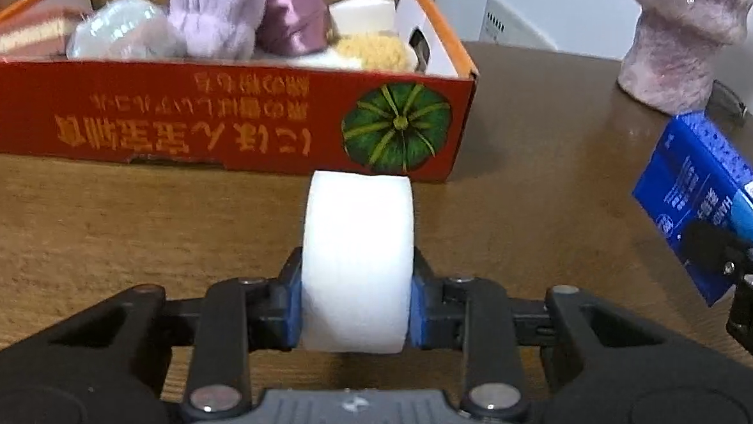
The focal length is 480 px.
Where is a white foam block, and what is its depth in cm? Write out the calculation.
Pixel: (358, 15)
Opposite edges: (330, 17), (395, 12)
Size in pixels = sqrt((395 - 330)^2 + (17 - 12)^2) = 65 px
Actual size: about 4.4 cm
Depth = focal length * actual size / size in pixels = 480 * 4.4 / 65 = 32.5 cm
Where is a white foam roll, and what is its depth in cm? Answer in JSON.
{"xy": [358, 228], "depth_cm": 12.7}
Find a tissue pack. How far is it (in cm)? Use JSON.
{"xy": [695, 176], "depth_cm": 16.9}
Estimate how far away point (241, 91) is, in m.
0.24
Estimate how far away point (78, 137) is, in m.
0.25
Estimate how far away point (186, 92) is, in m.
0.23
